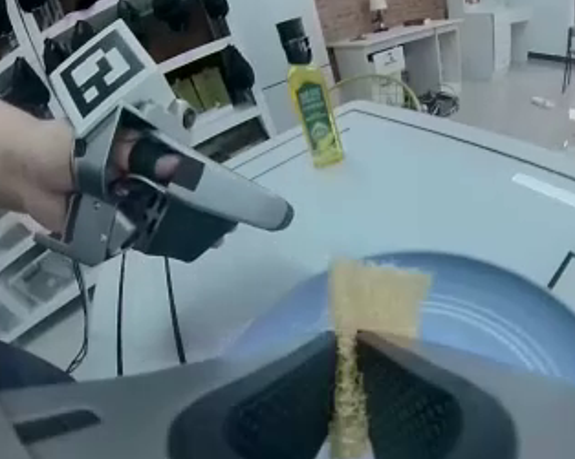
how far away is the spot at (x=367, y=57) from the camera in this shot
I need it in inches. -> 69.1 inches
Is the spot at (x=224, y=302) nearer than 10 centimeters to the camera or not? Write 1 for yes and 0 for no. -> 0
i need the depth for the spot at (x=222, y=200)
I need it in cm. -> 18.0 centimeters
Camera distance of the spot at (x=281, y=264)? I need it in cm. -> 29.5 centimeters
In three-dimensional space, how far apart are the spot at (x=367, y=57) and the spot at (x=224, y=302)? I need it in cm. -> 209.7 centimeters
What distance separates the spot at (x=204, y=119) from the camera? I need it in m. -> 1.666 meters
